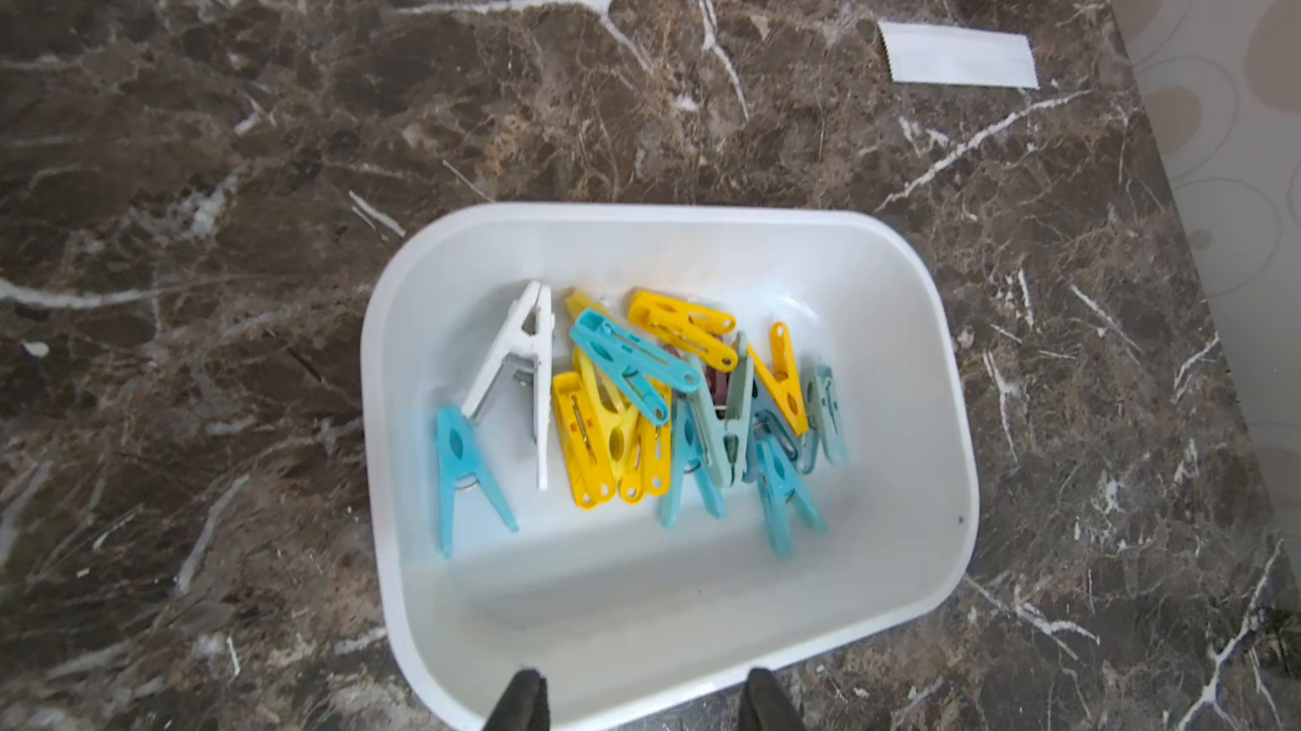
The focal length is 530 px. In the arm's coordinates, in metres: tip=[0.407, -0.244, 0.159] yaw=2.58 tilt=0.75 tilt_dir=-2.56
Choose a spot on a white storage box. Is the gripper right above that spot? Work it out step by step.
White storage box: pixel (629, 615)
Where the gripper would land: (520, 595)
Gap right in the picture: about 0.048 m
Gap up in the picture: about -0.010 m
Picture right, in the arm's axes = (cos(yaw), sin(yaw)) = (cos(2.58), sin(2.58)) = (-0.846, 0.533)
Picture up, in the arm's axes = (-sin(yaw), cos(yaw)) = (-0.533, -0.846)
Move = gap right * picture right + gap up * picture up = 0.048 * (-0.846, 0.533) + (-0.010) * (-0.533, -0.846) = (-0.035, 0.034) m
New position = tip + move = (0.407, -0.244) + (-0.035, 0.034) = (0.372, -0.210) m
Length of the move = sqrt((-0.035)^2 + 0.034^2) = 0.049 m
Lined up (within 0.02 m)? 0.049 >= 0.02, so no
